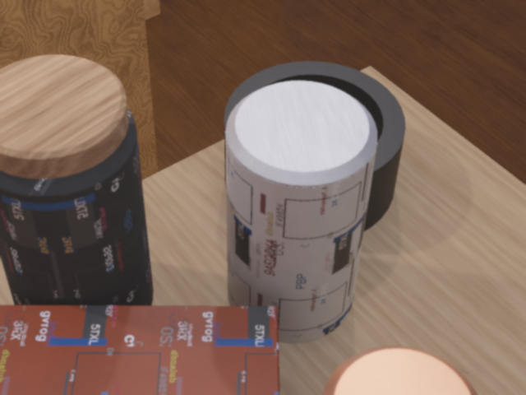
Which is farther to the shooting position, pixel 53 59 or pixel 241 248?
pixel 241 248

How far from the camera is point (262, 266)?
42.7cm

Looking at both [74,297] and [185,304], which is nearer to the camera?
[74,297]

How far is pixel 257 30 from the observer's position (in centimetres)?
200.3

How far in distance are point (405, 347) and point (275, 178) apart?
0.101 metres

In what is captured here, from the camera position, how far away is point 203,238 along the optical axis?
0.517 m

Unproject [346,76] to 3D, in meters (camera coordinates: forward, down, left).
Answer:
(0.540, -0.070, -0.048)

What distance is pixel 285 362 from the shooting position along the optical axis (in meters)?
0.463

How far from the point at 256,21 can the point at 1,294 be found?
62.96 inches

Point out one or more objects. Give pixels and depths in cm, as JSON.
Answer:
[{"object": "jar", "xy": [71, 187], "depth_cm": 37.6}]

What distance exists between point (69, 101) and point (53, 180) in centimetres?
3.4

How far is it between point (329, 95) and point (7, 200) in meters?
0.146

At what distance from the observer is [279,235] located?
40.8 cm

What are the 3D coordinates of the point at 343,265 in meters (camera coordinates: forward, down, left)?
(0.434, 0.032, -0.037)

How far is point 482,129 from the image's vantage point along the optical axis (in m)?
1.802

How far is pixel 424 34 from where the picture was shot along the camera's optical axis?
2.006 meters

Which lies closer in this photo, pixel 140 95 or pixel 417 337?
pixel 417 337

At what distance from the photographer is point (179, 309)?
1.384ft
